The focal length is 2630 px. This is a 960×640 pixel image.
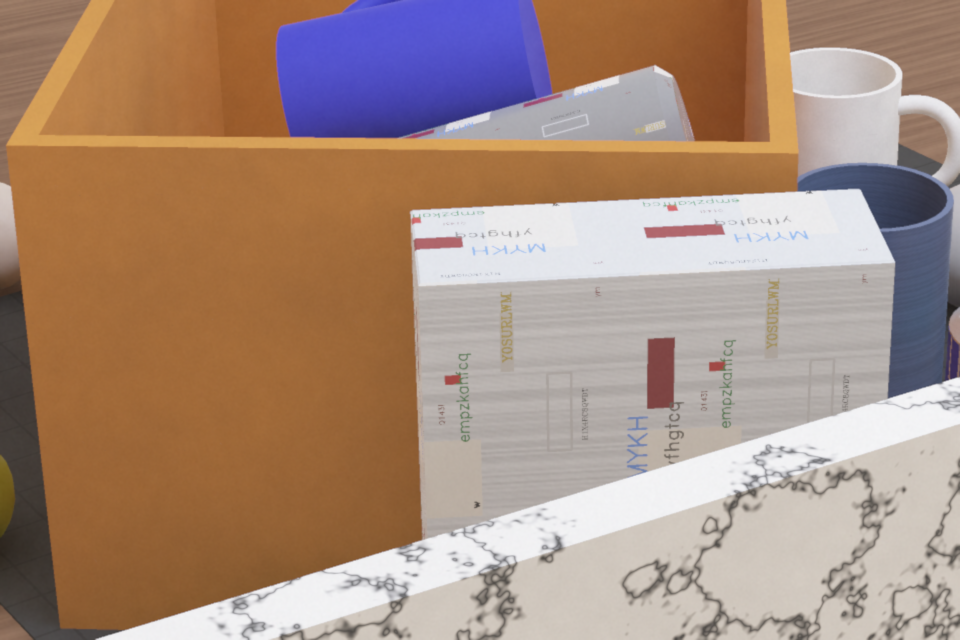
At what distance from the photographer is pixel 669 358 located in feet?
3.040

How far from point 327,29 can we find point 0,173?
0.432 meters

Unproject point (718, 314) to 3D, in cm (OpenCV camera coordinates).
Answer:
(8.3, -0.2, 92.0)

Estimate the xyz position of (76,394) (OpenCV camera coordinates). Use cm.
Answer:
(-16.1, 3.0, 104.9)

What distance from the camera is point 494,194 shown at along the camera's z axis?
996 millimetres

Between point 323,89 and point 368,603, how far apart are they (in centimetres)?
55.4

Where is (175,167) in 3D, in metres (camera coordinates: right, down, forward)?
(-0.116, -0.058, 1.000)

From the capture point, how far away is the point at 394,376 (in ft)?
3.395

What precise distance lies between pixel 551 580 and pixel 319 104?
1.759ft

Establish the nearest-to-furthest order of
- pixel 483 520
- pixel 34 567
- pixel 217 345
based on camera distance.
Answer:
1. pixel 483 520
2. pixel 217 345
3. pixel 34 567

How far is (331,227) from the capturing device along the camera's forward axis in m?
1.007

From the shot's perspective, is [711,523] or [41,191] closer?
[711,523]

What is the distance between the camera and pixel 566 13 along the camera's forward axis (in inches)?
54.09

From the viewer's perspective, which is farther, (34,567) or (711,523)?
(34,567)

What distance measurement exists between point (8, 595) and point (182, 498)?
4.29 inches

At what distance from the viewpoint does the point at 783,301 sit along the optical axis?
919mm

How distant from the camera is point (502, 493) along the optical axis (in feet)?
3.107

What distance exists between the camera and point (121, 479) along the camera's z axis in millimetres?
1066

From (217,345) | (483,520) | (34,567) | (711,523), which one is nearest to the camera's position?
(711,523)

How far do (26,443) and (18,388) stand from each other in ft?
0.184

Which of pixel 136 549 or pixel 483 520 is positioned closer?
pixel 483 520

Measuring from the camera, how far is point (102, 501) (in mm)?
1072

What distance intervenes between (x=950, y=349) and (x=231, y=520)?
30.2 centimetres
